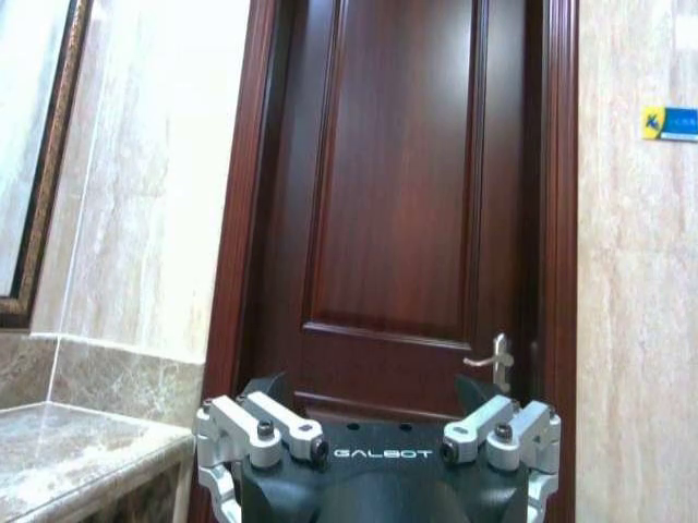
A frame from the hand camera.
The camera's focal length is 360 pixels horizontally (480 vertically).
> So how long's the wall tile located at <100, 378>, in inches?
It's about 14.0 inches long.
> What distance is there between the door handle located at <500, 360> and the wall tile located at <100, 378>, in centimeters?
About 95.5 centimeters.
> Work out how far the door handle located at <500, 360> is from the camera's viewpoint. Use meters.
Estimated at 0.855 meters.
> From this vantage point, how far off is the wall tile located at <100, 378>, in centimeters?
Looks like 83.8 centimeters.
